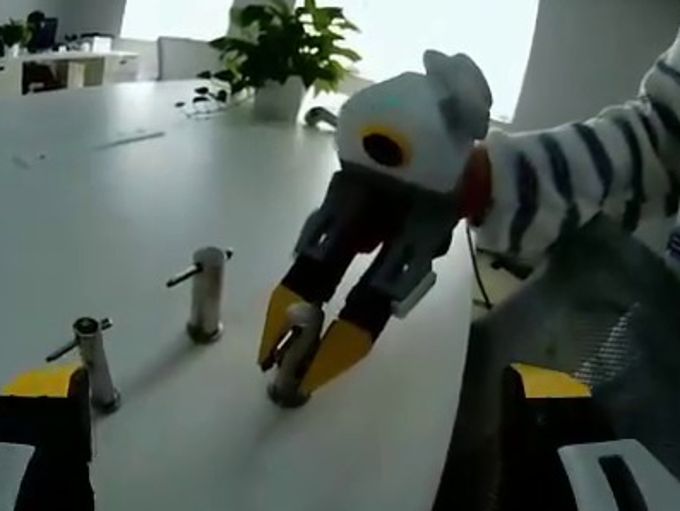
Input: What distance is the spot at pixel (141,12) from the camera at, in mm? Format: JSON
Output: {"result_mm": 2913}
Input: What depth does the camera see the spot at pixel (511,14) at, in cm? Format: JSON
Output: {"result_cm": 183.8}
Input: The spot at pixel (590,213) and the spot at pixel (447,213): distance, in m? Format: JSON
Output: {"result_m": 0.148}
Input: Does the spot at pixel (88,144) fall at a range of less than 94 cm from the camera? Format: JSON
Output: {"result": true}
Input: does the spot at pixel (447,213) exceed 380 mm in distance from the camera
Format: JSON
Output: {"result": false}
